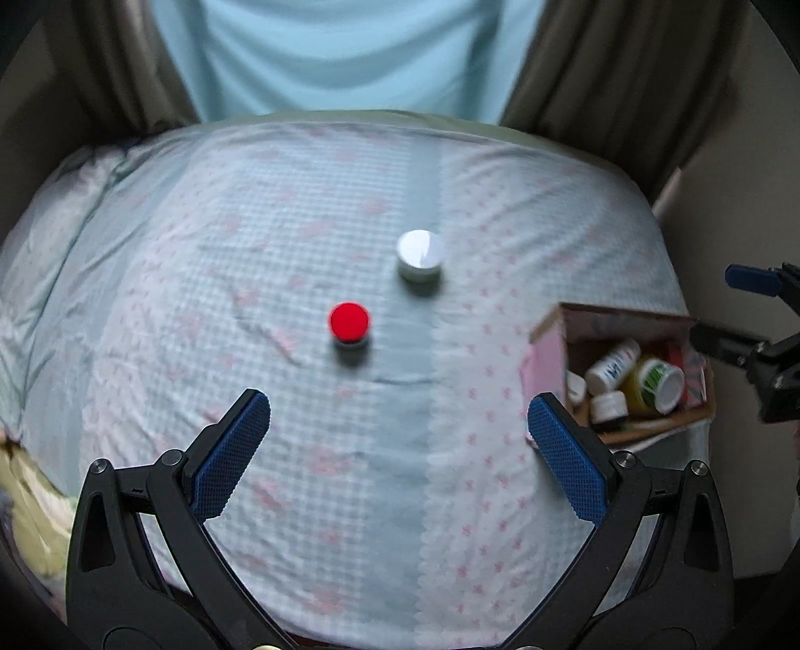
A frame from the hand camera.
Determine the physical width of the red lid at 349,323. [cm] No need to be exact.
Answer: 5 cm
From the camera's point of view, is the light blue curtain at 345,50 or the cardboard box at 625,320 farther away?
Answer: the light blue curtain
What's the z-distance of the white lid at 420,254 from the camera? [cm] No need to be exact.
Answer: 43 cm
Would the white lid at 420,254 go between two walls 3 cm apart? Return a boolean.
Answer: false
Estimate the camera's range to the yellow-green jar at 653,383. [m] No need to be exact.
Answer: 0.32 m
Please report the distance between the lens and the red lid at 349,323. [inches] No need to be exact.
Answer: 15 in
